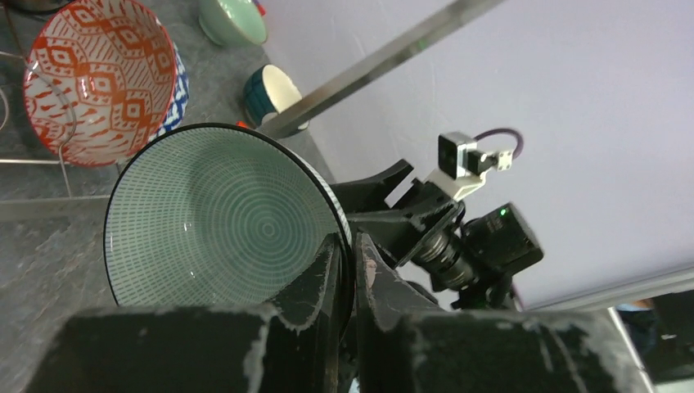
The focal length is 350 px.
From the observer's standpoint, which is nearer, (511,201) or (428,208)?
(428,208)

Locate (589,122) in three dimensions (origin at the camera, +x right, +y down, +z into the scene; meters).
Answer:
(0.414, -0.131, 0.612)

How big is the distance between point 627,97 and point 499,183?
0.802 feet

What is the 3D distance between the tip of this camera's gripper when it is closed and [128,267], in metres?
0.10

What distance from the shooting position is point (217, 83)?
51.3cm

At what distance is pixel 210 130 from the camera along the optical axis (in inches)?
5.54

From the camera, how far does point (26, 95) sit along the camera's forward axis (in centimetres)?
24.5

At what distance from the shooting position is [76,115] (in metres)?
0.27

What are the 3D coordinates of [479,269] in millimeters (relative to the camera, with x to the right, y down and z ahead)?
(146, 83, 404)

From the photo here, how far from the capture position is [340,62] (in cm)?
69.4

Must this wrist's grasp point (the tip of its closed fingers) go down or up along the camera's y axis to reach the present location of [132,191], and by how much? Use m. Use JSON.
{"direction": "up", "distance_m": 0.021}

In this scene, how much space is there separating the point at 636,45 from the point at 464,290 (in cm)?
49.8

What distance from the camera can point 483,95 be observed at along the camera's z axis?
64.4 centimetres

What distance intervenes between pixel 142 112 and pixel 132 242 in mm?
138

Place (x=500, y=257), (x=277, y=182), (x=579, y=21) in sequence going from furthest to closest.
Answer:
(x=579, y=21), (x=500, y=257), (x=277, y=182)

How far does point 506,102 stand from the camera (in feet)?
2.09

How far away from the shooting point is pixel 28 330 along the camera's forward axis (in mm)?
227

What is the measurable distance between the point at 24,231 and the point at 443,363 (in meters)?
0.32

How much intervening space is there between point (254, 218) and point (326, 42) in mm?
598

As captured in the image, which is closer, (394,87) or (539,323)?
(539,323)

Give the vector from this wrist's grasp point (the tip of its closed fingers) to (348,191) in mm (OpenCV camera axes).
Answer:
(-3, -25, 238)

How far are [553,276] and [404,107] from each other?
455mm

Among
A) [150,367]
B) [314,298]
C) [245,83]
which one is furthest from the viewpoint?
[245,83]

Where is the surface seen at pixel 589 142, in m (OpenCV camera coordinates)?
(0.421, -0.098, 0.622)

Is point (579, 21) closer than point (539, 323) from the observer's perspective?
No

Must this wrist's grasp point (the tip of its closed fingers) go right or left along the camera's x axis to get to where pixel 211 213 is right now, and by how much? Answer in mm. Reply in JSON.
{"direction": "left", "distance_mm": 69}

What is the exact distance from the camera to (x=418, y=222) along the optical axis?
1.058ft
